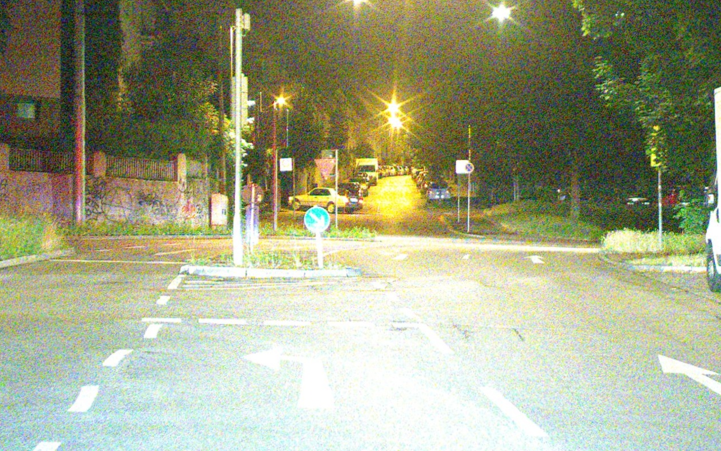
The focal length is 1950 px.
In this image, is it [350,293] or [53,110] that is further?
[53,110]

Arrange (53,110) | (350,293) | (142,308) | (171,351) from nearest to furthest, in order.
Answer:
1. (171,351)
2. (142,308)
3. (350,293)
4. (53,110)

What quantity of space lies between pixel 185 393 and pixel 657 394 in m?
3.61

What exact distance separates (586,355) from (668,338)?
2274 millimetres

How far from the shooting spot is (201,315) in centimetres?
2215

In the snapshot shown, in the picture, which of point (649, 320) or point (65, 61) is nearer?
point (649, 320)

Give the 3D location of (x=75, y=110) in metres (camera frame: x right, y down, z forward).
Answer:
(-9.56, -3.82, 65.64)

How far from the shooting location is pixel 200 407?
13231 mm

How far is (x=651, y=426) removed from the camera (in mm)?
12767

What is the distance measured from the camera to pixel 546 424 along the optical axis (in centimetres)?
1248

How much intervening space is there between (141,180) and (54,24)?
20.6 ft

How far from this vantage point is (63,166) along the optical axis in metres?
60.9

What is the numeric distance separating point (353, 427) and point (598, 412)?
75.3 inches

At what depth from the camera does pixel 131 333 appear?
1940cm

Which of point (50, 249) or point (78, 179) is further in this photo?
point (78, 179)

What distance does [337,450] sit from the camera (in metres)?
11.1

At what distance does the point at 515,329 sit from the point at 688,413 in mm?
7628

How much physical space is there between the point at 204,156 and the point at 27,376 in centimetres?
5129

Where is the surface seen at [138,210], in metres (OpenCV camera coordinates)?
(-7.14, -0.48, 63.03)

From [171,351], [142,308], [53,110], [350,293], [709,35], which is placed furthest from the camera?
[53,110]

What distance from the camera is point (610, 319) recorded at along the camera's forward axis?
23.1m

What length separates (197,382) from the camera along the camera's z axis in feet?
48.8

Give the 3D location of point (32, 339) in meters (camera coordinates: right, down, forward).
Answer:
(-3.09, 1.06, 18.49)
